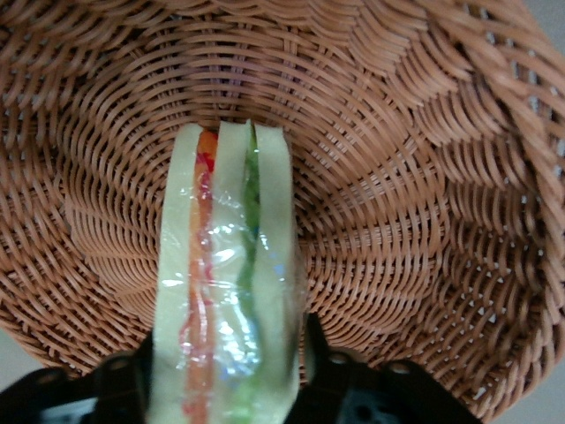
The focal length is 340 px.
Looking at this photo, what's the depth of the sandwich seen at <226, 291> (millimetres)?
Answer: 120 mm
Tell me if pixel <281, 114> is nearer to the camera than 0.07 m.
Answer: no
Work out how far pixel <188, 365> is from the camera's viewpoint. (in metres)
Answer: 0.118 m
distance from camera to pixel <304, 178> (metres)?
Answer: 0.163 m
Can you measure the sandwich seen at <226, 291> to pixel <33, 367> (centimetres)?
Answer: 30.2 cm
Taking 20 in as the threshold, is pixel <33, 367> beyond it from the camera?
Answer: no
